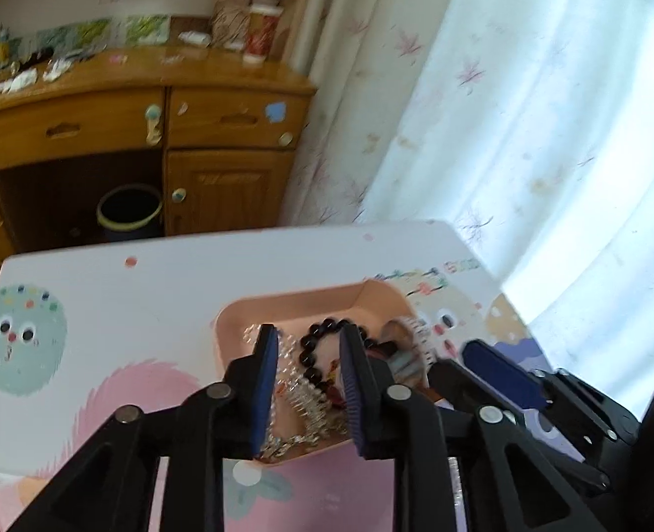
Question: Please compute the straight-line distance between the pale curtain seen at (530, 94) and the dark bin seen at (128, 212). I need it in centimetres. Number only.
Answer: 114.4

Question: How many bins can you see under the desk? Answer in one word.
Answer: One

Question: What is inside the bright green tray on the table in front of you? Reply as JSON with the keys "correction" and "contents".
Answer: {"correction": "The tray is pink or peach, not bright green.", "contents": "jewellery, including a string of dark beads and silvery chains"}

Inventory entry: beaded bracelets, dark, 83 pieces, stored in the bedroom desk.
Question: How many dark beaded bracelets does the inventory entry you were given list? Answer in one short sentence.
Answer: The entry lists 83 pieces.

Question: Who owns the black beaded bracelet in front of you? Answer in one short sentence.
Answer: I can't tell from the photo who owns it.

